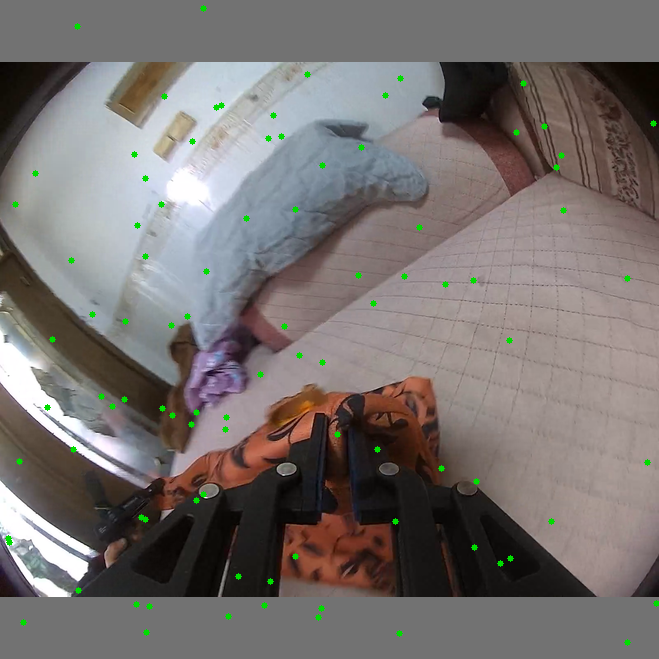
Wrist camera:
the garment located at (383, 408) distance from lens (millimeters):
113
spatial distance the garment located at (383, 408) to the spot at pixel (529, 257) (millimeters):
304
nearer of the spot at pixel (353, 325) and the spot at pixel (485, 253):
spot at pixel (485, 253)
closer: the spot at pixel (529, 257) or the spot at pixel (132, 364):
spot at pixel (529, 257)
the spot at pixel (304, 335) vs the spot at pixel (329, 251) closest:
spot at pixel (329, 251)
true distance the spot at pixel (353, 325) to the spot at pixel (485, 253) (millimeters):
257
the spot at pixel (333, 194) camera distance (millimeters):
355
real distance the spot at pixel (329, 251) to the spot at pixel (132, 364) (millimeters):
1144
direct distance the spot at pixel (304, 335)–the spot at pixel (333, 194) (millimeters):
331
